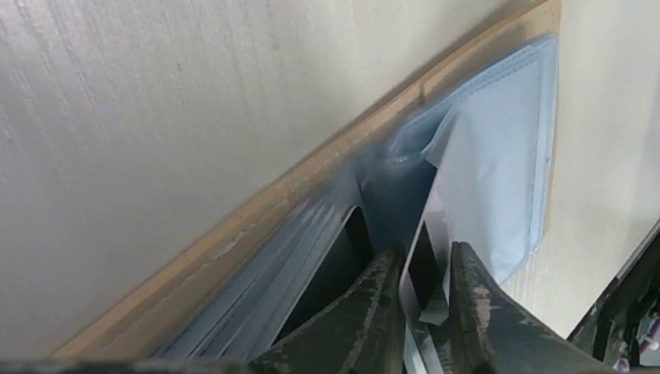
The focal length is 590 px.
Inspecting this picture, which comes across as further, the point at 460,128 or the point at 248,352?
the point at 460,128

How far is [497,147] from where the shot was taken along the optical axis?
15.9 cm

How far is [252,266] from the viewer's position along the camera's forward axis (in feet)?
0.38

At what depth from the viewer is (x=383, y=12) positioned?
12.8 cm

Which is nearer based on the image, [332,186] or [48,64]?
[48,64]

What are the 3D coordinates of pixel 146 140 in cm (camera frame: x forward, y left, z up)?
(10.2, 2.9, 0.8)

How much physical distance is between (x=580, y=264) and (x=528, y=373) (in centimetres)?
25.4

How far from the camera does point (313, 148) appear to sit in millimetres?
128

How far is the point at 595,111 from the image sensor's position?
23.4 centimetres

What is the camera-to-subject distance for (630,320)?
39.1 centimetres

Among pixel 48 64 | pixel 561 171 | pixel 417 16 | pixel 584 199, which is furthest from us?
pixel 584 199

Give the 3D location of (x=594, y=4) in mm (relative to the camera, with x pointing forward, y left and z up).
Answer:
(198, -96, 66)

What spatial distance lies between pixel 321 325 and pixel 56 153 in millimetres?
47

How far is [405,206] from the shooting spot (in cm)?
14.0

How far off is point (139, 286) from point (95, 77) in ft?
0.13

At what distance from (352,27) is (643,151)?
251mm

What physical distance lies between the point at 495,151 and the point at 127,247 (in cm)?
9.8

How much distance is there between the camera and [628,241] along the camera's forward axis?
352 mm

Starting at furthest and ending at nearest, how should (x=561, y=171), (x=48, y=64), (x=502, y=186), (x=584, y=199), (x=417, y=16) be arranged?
(x=584, y=199) > (x=561, y=171) > (x=502, y=186) > (x=417, y=16) > (x=48, y=64)

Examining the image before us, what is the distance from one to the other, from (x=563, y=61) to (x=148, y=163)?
5.91 inches

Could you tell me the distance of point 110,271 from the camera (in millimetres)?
106

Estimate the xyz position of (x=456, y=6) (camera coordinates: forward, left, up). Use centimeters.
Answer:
(14.4, -3.2, 4.6)

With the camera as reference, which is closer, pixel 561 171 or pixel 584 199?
pixel 561 171
